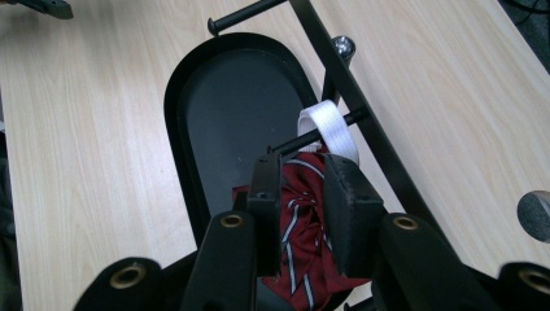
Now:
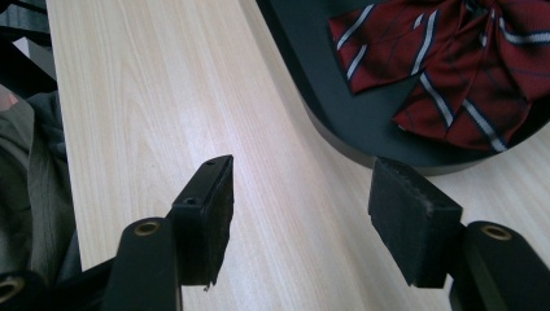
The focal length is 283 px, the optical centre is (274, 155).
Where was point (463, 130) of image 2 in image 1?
[299, 298]
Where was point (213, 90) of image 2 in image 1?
[145, 227]
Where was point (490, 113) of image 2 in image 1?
[315, 290]
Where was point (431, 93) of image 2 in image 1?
[289, 261]
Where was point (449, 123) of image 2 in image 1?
[293, 290]
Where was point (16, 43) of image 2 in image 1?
out of view
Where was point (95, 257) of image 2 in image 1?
out of view
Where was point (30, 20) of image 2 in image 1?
out of view
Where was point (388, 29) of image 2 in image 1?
hidden
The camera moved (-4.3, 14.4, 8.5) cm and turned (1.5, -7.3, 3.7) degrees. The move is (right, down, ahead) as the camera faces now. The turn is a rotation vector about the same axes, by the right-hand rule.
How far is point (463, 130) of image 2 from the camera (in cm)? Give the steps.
In image 1: (299, 298)
Lens distortion: small
Corrected for the turn = (299, 298) rotated by (-1.5, 7.3, -3.7) degrees = (346, 308)
Parallax in y = 308 − 130 = 178 px
Pixels from centre = 308 − 155 = 153 px
Depth = (focal length × move down − pixels from centre × move ahead) / parallax = (283 × 14.4 − 153 × 8.5) / 178 = (4075.2 − 1300.5) / 178 = 2774.7 / 178 = 15.6 cm
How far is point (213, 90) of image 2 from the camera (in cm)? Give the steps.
In image 1: (145, 227)
Lens distortion: small
Corrected for the turn = (145, 227) rotated by (-1.5, 7.3, -3.7) degrees = (190, 238)
Parallax in y = 238 − 90 = 148 px
Pixels from centre = 238 − 155 = 83 px
Depth = (focal length × move down − pixels from centre × move ahead) / parallax = (283 × 14.4 − 83 × 8.5) / 148 = (4075.2 − 705.5) / 148 = 3369.7 / 148 = 22.8 cm
